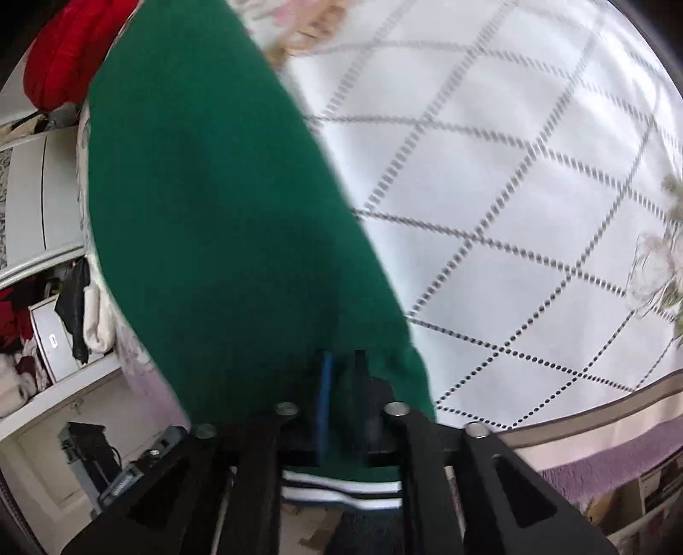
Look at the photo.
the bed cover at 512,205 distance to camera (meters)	0.09
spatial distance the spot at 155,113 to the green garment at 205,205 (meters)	0.06
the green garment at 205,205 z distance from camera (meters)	0.10
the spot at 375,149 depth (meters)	0.11
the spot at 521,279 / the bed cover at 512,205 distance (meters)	0.03
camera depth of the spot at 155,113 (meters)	0.08
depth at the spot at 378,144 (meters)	0.11
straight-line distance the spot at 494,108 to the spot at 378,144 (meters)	0.06
